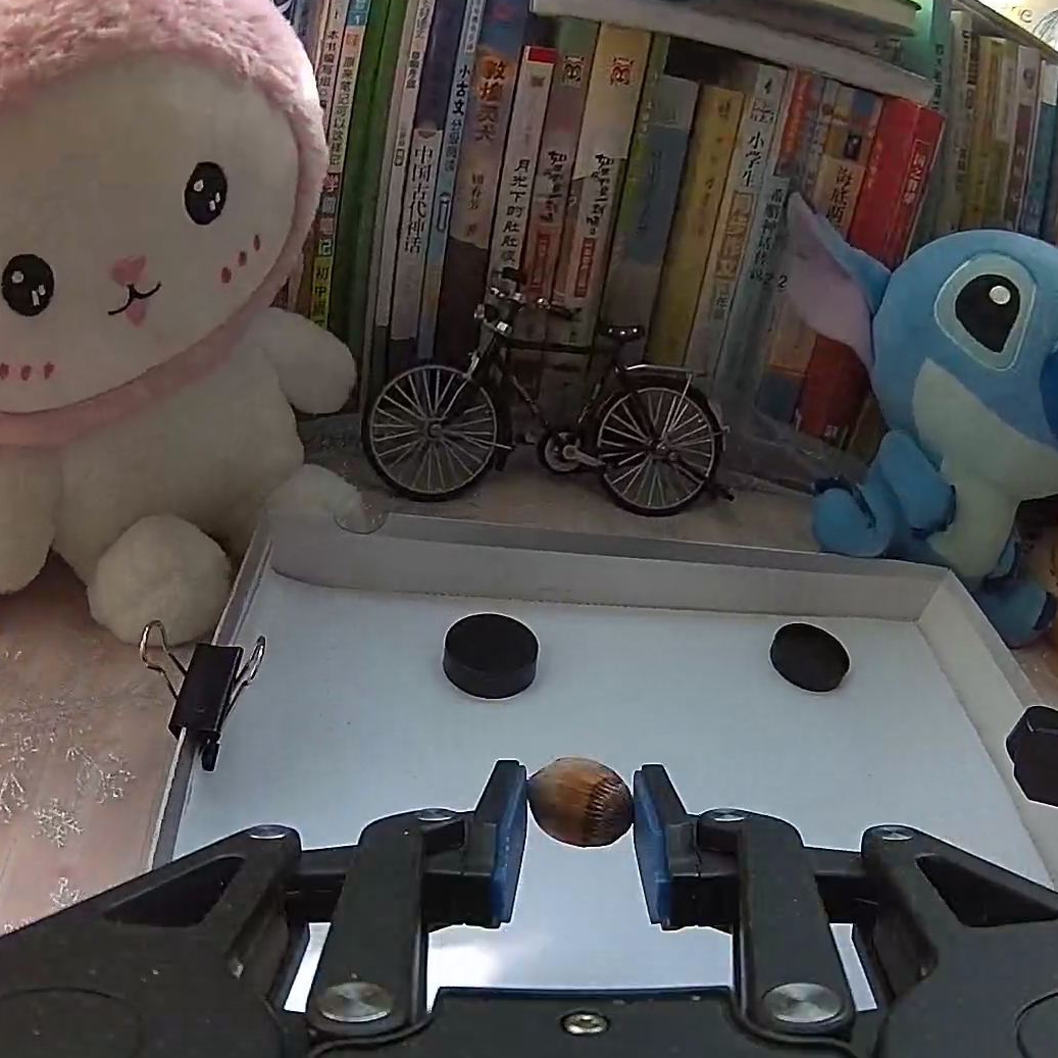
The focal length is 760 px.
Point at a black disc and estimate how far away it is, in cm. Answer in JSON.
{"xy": [489, 656], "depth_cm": 26.1}
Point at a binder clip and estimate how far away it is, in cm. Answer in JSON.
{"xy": [206, 688], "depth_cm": 19.8}
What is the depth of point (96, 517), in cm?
22.9
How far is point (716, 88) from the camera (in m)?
0.316
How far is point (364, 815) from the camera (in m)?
0.213
